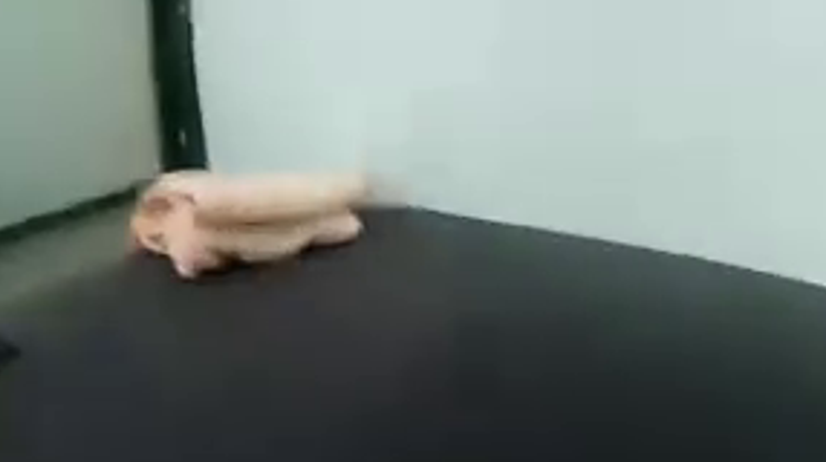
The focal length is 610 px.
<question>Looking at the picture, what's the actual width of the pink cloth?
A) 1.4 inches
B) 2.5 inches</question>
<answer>B</answer>
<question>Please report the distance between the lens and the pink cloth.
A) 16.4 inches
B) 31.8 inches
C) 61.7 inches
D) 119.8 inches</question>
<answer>A</answer>
